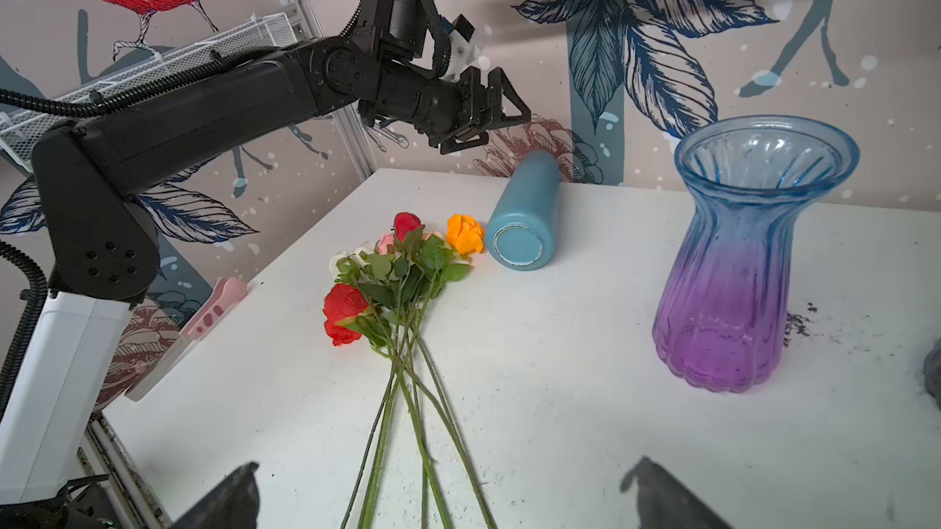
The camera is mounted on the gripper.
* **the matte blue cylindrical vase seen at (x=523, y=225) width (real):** 8.4 centimeters.
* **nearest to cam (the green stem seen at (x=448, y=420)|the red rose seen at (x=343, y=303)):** The green stem.
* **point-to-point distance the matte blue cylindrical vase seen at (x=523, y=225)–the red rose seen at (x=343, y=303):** 27.4 centimeters.
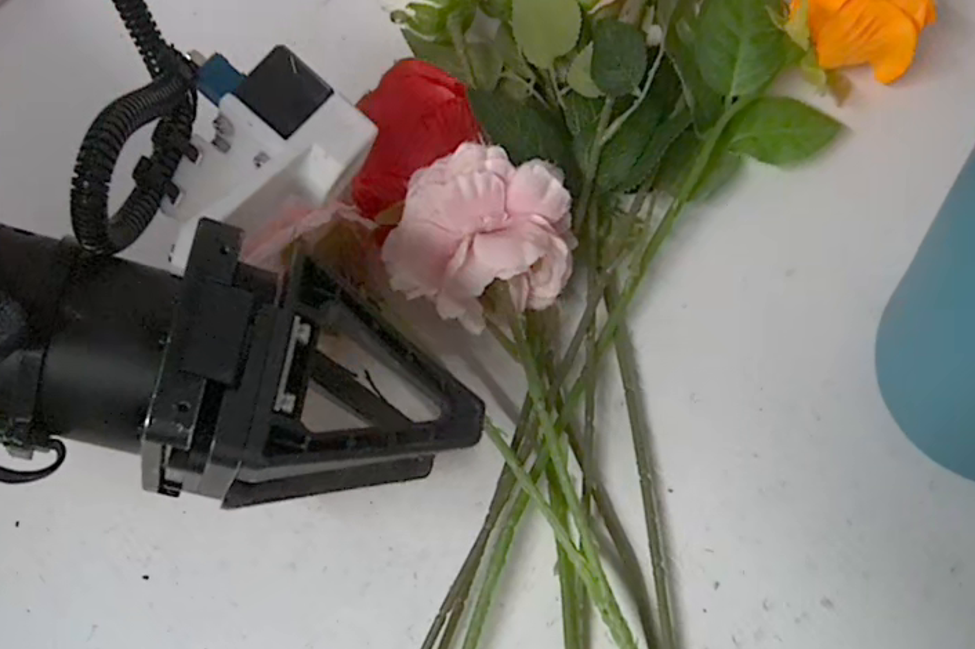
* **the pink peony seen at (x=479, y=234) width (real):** 7.3 centimeters.
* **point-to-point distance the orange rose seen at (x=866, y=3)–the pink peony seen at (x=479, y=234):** 19.9 centimeters.
